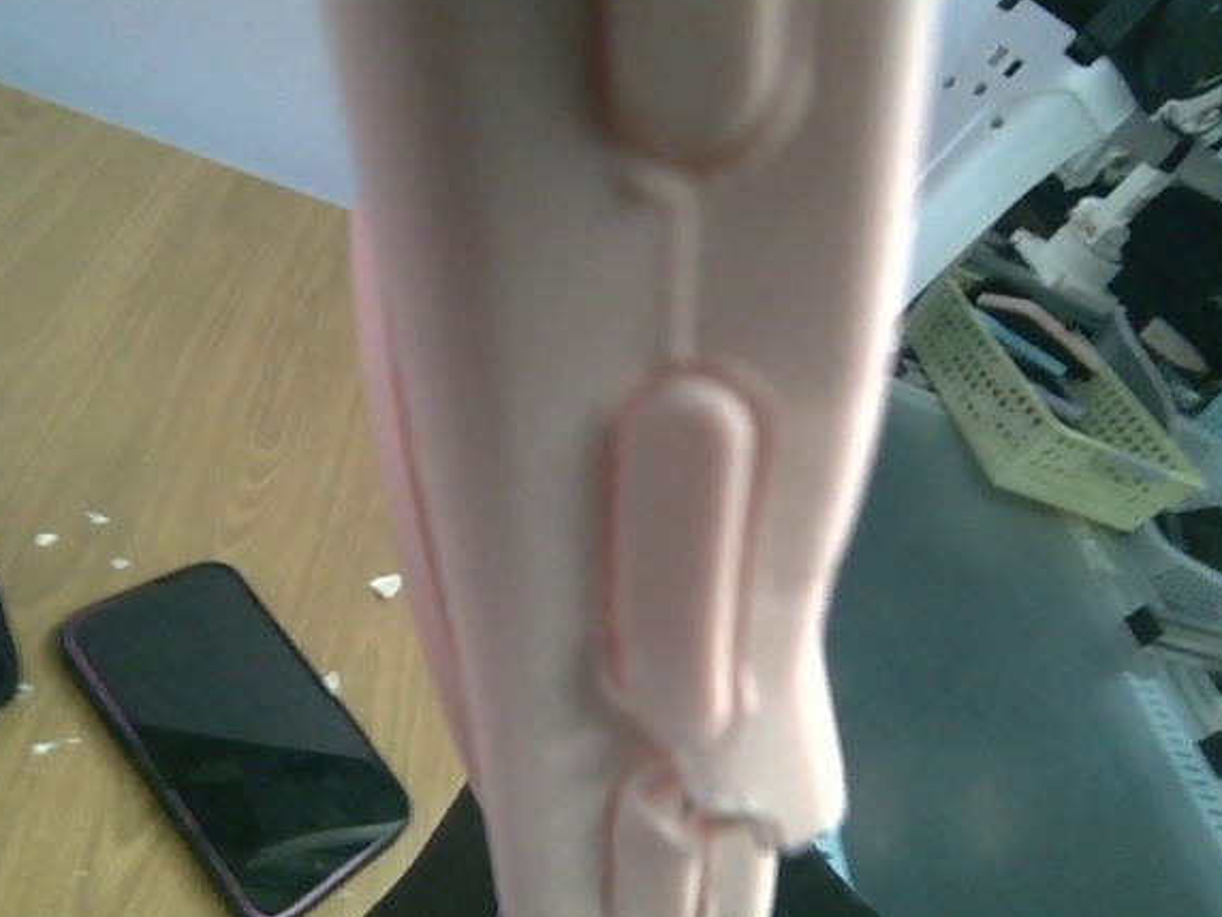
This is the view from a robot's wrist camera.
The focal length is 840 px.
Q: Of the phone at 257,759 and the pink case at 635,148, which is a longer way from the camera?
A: The phone
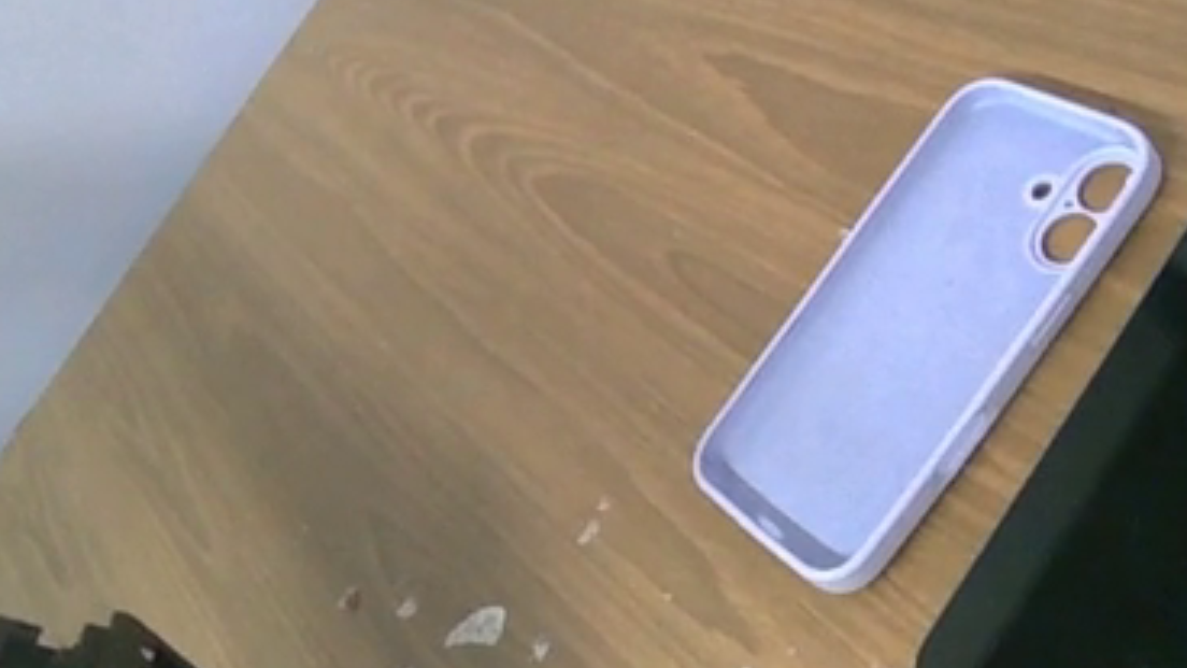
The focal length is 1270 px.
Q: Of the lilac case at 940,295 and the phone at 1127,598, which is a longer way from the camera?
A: The lilac case
